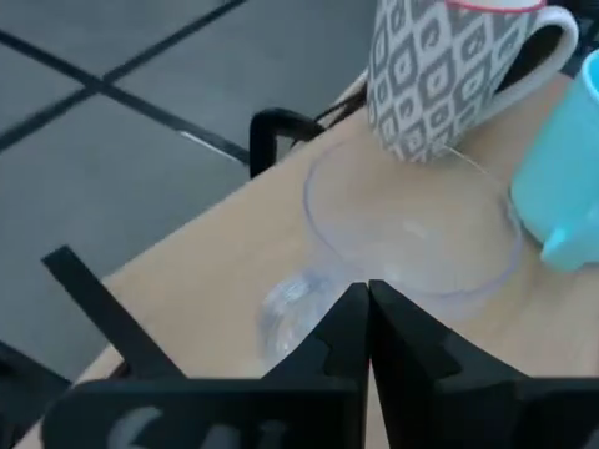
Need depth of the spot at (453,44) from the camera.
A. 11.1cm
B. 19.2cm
B. 19.2cm
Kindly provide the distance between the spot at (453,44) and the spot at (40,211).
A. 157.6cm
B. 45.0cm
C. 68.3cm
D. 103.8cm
A. 157.6cm
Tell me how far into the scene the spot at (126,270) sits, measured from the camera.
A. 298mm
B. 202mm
B. 202mm
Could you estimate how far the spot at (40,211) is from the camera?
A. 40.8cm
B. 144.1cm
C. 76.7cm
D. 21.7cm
B. 144.1cm
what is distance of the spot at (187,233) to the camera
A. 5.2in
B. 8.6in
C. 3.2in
B. 8.6in
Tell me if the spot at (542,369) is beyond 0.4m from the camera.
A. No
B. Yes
A. No
